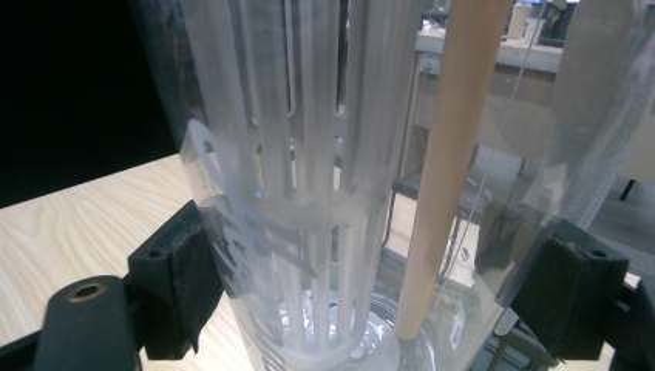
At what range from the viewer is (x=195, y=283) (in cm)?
7.2

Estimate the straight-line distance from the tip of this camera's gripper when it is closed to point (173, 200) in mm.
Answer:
355

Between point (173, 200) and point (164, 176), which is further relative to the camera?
point (164, 176)

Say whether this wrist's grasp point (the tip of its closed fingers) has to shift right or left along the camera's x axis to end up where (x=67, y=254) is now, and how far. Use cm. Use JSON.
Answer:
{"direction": "left", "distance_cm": 25.9}

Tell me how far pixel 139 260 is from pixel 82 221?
38.2 centimetres

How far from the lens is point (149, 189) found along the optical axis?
428 mm

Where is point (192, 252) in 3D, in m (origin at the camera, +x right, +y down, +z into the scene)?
(-0.029, 0.014, 0.072)

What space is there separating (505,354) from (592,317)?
0.550 ft

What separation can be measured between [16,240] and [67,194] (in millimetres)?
88

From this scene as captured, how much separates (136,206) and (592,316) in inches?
16.86

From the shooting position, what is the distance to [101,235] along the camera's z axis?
0.346 meters

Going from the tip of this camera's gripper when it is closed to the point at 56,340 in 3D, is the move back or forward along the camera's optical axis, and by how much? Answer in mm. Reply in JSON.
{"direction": "back", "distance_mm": 63}

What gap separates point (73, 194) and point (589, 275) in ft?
1.653

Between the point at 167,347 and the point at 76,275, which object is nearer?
the point at 167,347

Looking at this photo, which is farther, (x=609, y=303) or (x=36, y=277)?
(x=36, y=277)

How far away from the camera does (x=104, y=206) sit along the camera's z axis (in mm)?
391

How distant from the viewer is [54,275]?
11.71 inches

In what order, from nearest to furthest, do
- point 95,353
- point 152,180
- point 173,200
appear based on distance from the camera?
point 95,353, point 173,200, point 152,180

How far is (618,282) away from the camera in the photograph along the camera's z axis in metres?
0.065

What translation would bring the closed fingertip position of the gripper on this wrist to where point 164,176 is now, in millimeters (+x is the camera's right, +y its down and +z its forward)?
(-231, -18, 345)

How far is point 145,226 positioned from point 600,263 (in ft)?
1.277

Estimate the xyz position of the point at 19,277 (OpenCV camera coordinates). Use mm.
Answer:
(-272, 82, 295)

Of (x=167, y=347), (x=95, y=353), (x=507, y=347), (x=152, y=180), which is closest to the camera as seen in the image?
(x=95, y=353)

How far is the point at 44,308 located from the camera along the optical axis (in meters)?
0.267

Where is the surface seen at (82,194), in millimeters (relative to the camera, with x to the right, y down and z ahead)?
(-303, 11, 413)

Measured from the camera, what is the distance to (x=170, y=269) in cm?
6.4

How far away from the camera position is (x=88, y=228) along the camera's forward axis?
35.7 centimetres
